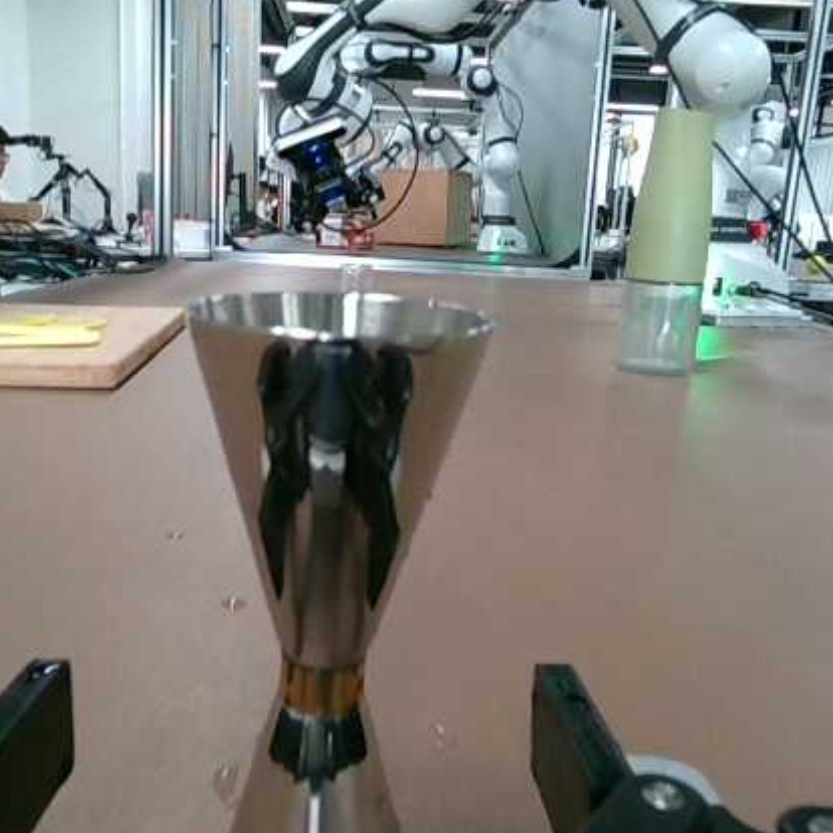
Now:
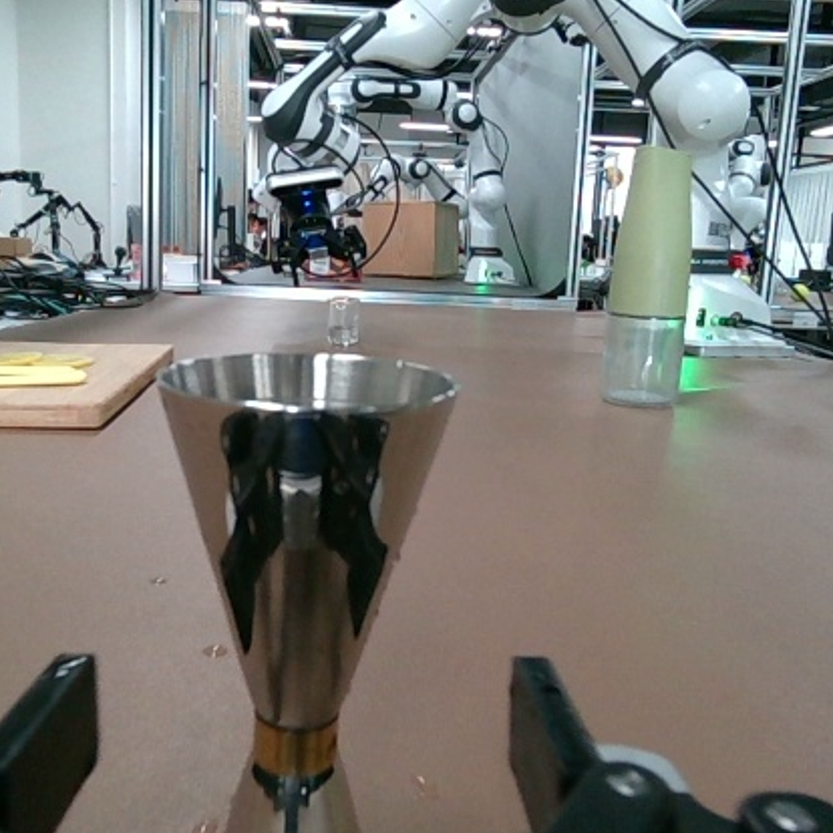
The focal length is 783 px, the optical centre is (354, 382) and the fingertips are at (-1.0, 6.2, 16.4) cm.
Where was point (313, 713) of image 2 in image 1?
[339, 654]
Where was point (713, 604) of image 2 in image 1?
[730, 566]
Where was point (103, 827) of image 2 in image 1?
[125, 770]
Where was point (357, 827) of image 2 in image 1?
[381, 771]
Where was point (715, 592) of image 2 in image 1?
[732, 554]
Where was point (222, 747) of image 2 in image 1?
[242, 695]
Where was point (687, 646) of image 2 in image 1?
[704, 606]
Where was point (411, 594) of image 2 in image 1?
[432, 552]
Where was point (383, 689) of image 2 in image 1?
[404, 643]
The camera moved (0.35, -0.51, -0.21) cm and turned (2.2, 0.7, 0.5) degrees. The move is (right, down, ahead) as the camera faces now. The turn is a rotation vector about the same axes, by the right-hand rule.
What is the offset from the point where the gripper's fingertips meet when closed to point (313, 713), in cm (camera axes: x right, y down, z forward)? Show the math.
Same point in image 1: (339, 654)
Lens distortion: small
With the camera's turn undone = (339, 654) rotated by (-2.2, -0.7, -0.5) degrees = (332, 688)
Disparity in y = 688 - 713 = -25 px
Pixels from centre = 688 - 382 = 306 px
Depth = (focal length * move down - pixels from centre * move ahead) / disparity = (783 * (-0.51) - 306 * (-0.21)) / (-25) = (-399.33 - (-64.26)) / (-25) = -335.07 / (-25) = 13.4 cm
Right of the camera = (x - centre x) * depth / focal length = (313 - 354) * 13.4 / 783 = -0.7 cm
Down from the camera = (y - centre y) * depth / focal length = (713 - 382) * 13.4 / 783 = 5.7 cm
From the fingertips = (right, down, depth) - fingertips = (-0.7, 5.7, 13.4) - (-1.0, 6.2, 16.4) = (0.3, -0.5, -3.0) cm
Would closing now pinch that exact spot? maybe
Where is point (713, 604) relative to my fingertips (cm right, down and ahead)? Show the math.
Same point in image 1: (730, 566)
Lens distortion: small
With the camera's turn undone = (730, 566) rotated by (-2.2, -0.7, -0.5) degrees = (724, 594)
Disparity in x = 724 - 713 = 11 px
Pixels from centre = 724 - 354 = 370 px
Depth = (focal length * move right - pixels from centre * move ahead) / disparity = (783 * 0.35 - 370 * (-0.21)) / 11 = (274.05 - (-77.7)) / 11 = 351.75 / 11 = 32.0 cm
Right of the camera: about 14.8 cm
Down from the camera: about 9.2 cm
From the fingertips = (right, down, depth) - fingertips = (14.8, 9.2, 32.0) - (-1.0, 6.2, 16.4) = (15.8, 3.0, 15.6) cm
Would closing now pinch that exact spot? no
